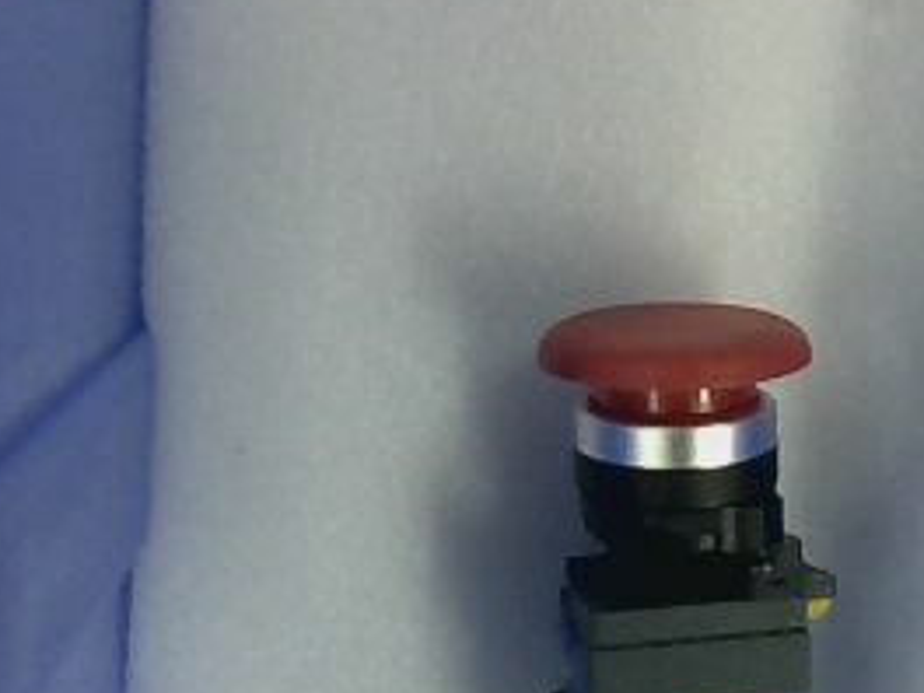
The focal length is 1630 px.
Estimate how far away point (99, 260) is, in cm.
20.5
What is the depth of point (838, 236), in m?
0.253
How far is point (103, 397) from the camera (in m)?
0.203
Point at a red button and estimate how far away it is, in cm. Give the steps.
Pixel: (673, 362)
Edge pixels: (540, 362), (806, 362)
Apparent size = 806 - 540 = 266 px
True size: about 3.7 cm
Depth = focal length * true size / apparent size = 1630 * 3.7 / 266 = 22.7 cm
